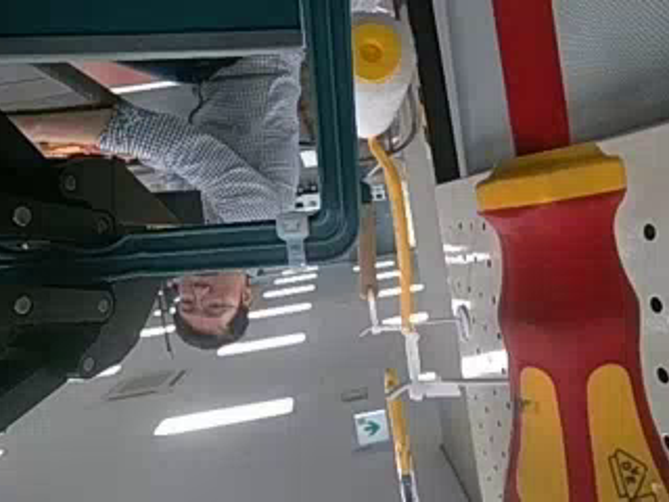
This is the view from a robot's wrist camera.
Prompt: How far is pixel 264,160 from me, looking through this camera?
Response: about 1153 millimetres

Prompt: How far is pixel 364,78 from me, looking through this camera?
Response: about 202 millimetres

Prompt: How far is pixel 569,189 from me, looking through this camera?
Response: about 67 millimetres

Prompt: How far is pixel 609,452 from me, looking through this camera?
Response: about 69 millimetres

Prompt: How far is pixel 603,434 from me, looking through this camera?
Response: about 70 millimetres

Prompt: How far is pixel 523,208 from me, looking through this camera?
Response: about 71 millimetres

